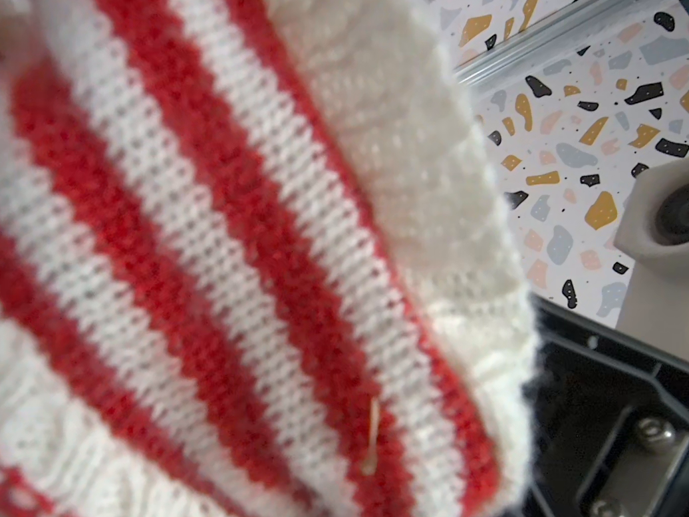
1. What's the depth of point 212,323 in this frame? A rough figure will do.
It's about 5 centimeters away.
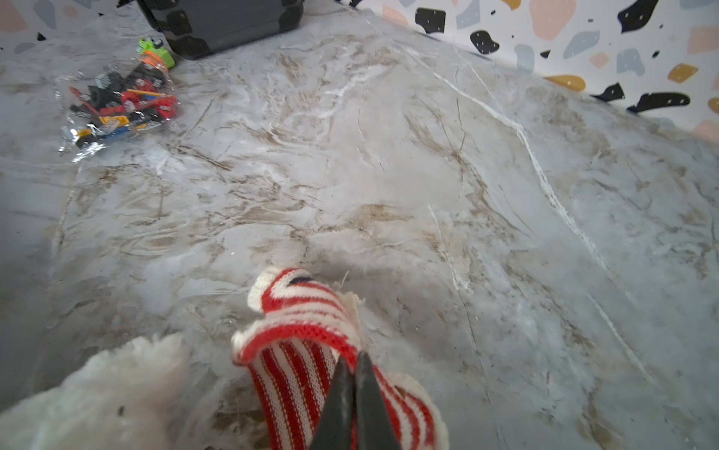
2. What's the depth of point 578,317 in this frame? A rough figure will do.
It's about 22 centimeters away.
